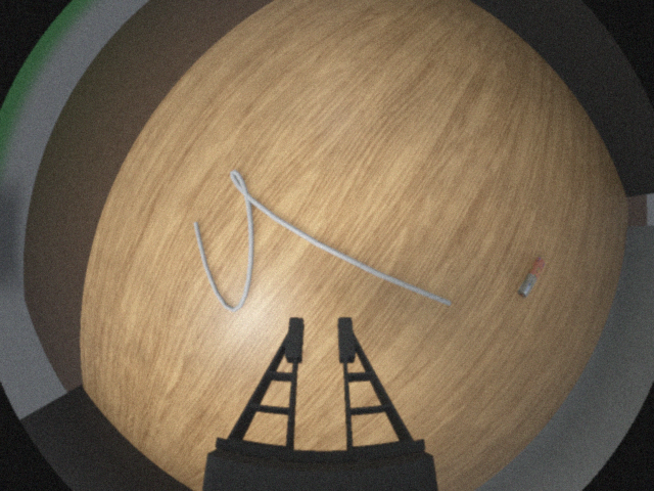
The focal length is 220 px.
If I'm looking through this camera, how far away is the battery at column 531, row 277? 6.6 inches
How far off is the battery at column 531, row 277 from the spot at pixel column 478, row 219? 4.0 inches
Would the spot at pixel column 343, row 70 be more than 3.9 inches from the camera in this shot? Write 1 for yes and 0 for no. 1
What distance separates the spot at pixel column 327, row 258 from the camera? 7.3 inches
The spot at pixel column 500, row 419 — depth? 7.2 inches
